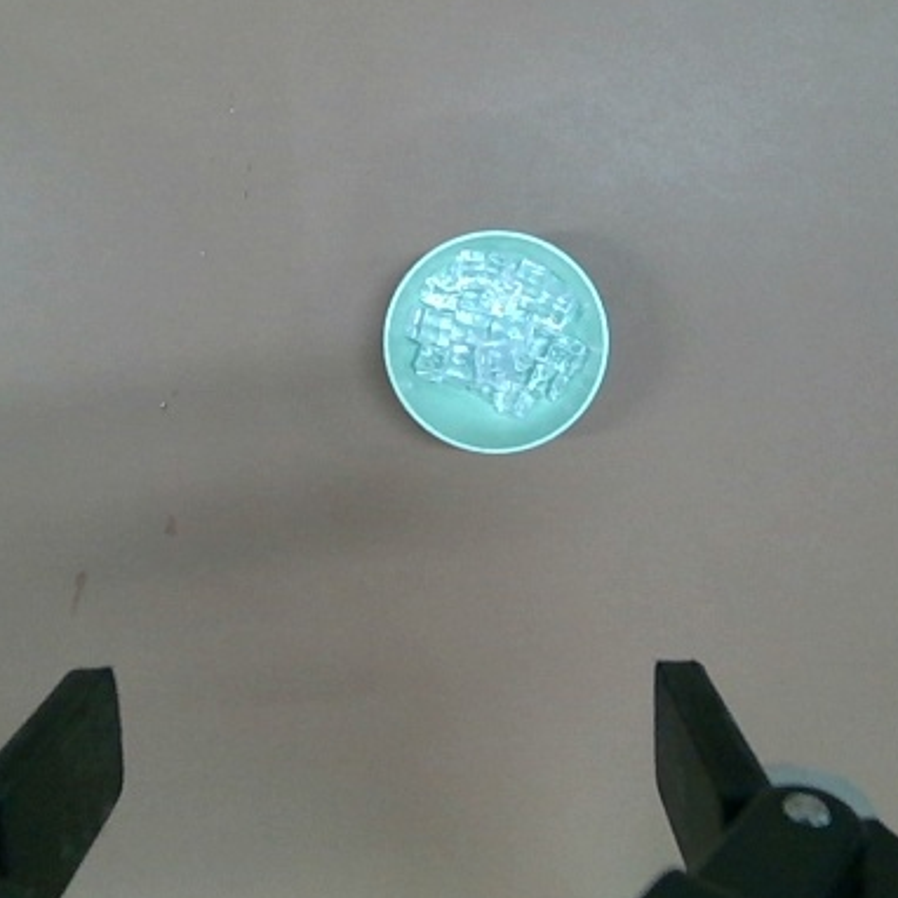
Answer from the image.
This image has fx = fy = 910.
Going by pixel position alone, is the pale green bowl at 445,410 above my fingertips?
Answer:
Yes.
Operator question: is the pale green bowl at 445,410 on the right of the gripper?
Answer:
Yes.
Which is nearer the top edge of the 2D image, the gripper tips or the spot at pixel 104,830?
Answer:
The gripper tips.
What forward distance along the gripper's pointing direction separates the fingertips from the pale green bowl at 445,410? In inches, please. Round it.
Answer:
~16 inches.
